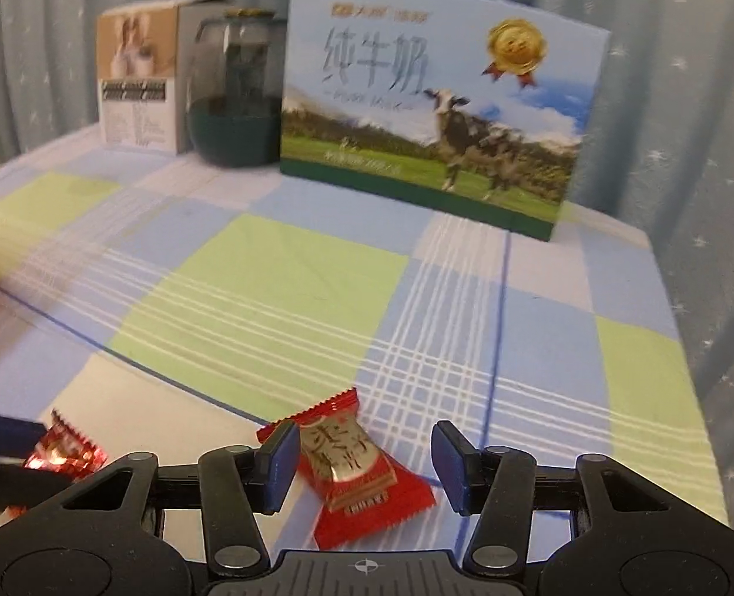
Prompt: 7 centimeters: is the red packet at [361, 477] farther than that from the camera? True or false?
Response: true

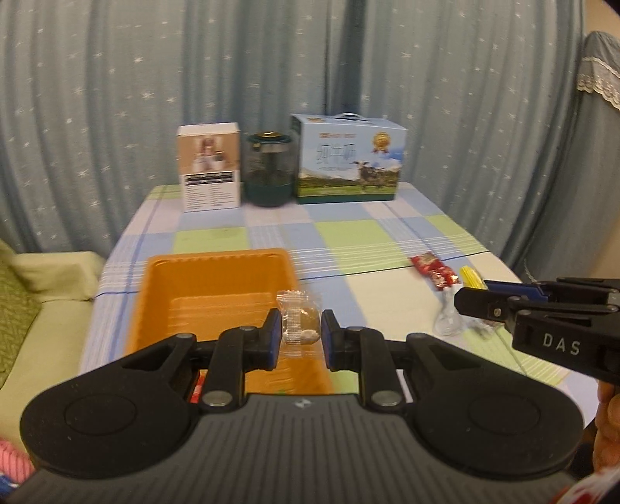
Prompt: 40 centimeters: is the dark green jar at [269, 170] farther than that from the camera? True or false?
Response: true

